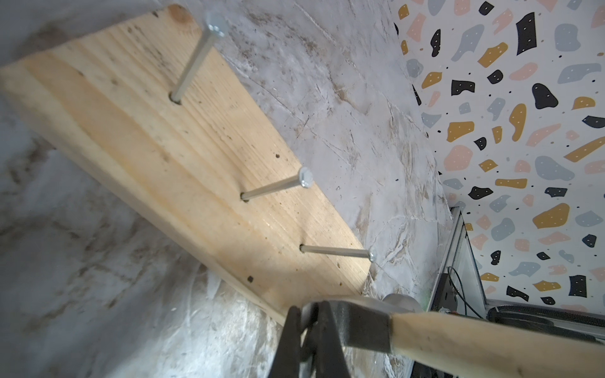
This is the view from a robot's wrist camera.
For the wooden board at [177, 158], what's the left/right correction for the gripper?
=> Left 2.1 in
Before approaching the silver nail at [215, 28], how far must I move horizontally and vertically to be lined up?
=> Left 0.9 in; up 4.0 in
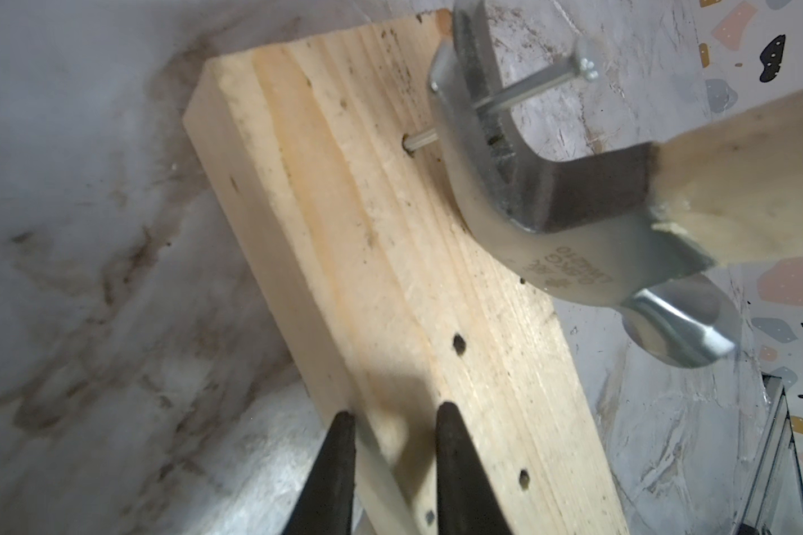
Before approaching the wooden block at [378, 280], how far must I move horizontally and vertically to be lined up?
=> Left 0.0 in; up 1.4 in
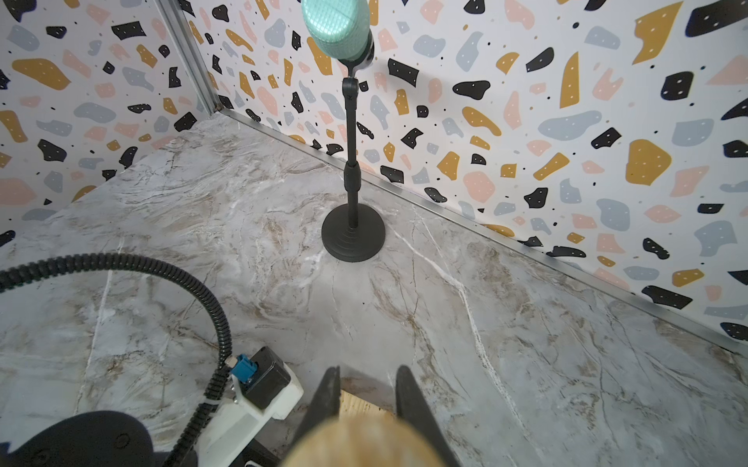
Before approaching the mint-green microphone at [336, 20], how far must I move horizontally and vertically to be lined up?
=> Left 0.9 in; up 4.9 in
